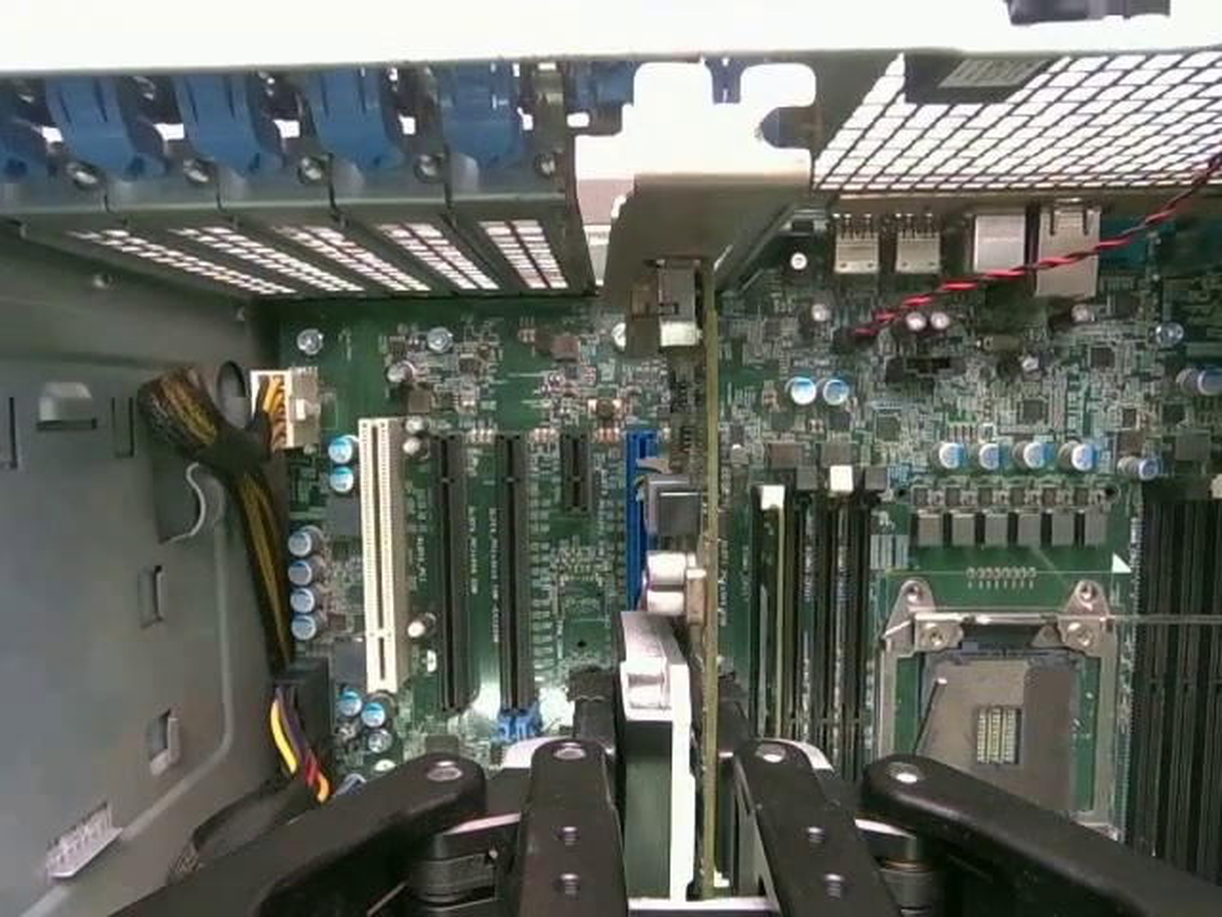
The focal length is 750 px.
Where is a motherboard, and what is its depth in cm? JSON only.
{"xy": [940, 476], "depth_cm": 23.8}
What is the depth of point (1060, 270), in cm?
20.3
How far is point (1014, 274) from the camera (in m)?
0.187
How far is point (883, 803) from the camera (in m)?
0.097
